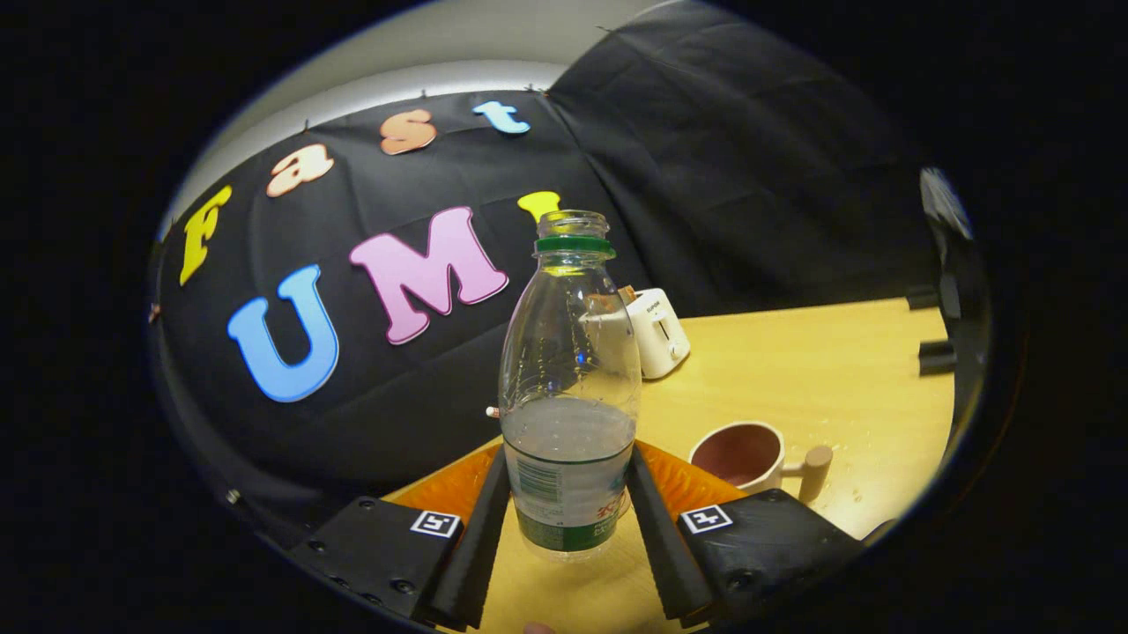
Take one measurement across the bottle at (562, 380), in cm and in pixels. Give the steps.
Actual span ≈ 5.5 cm
Edge pixels: (500, 374), (638, 389)
Span in pixels = √((638 - 500)² + (389 - 374)²) = 139 px
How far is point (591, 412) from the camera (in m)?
0.103
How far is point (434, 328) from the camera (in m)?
0.610
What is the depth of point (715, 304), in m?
0.998
